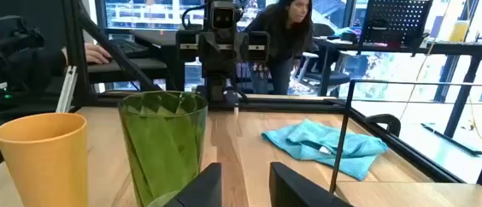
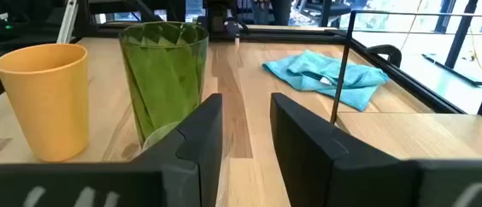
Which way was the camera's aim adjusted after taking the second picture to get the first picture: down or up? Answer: Up
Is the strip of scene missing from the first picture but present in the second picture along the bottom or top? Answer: Bottom
